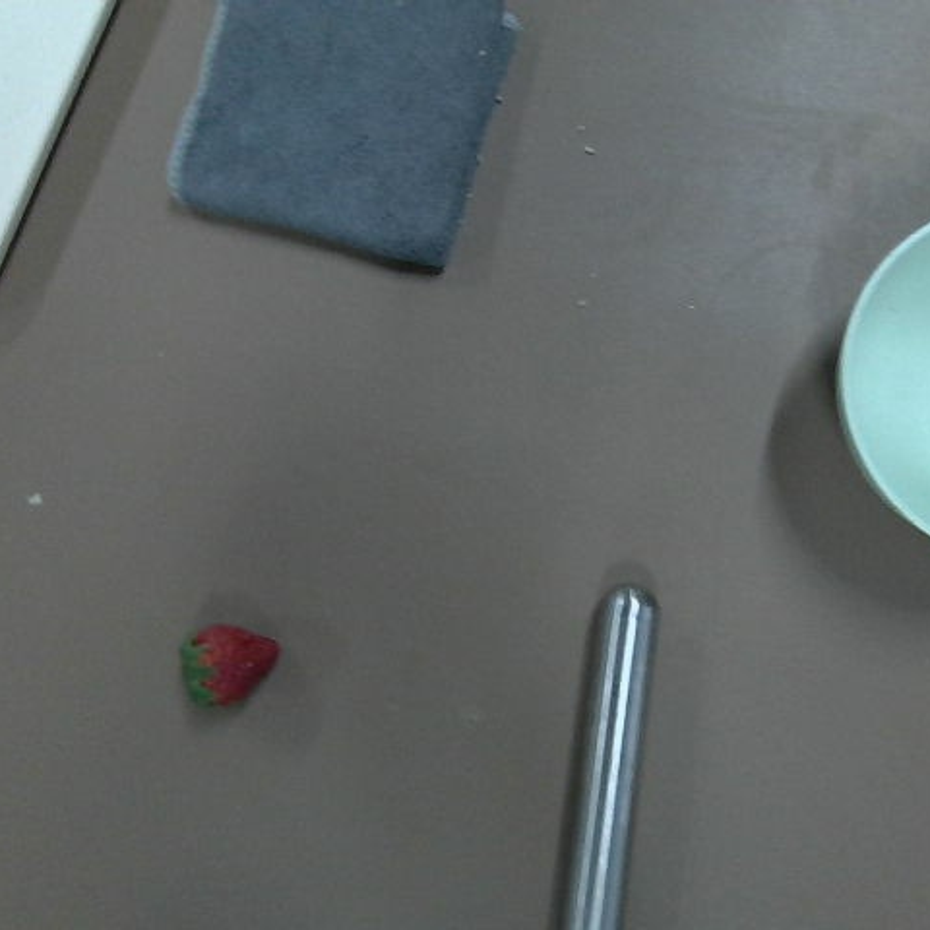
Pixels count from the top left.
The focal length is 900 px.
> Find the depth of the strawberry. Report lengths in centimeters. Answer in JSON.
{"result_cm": 34.7}
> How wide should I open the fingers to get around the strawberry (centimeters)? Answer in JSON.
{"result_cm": 3.4}
